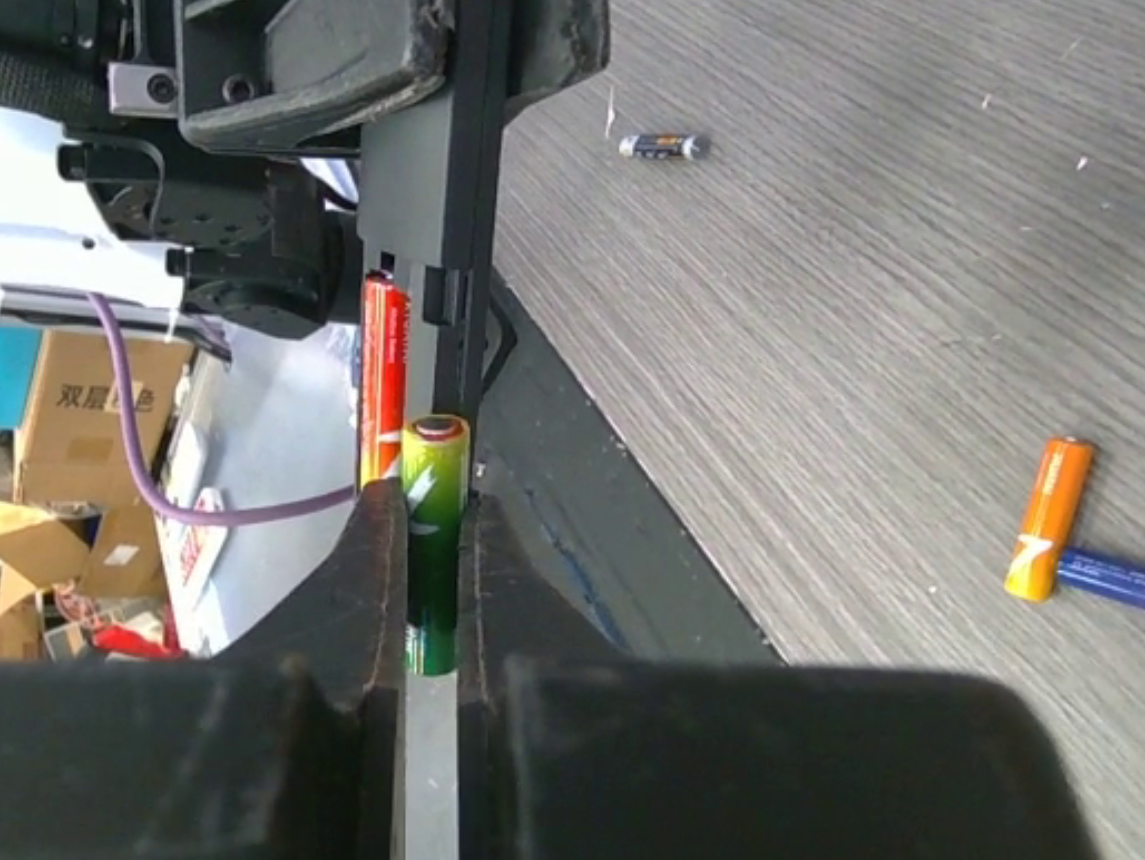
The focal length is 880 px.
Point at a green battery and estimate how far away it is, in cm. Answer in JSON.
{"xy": [435, 442], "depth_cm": 13.1}
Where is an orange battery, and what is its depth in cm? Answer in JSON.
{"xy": [1059, 489], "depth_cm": 22.0}
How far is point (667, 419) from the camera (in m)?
0.35
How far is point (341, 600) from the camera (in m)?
0.09
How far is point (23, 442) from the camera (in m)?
0.91
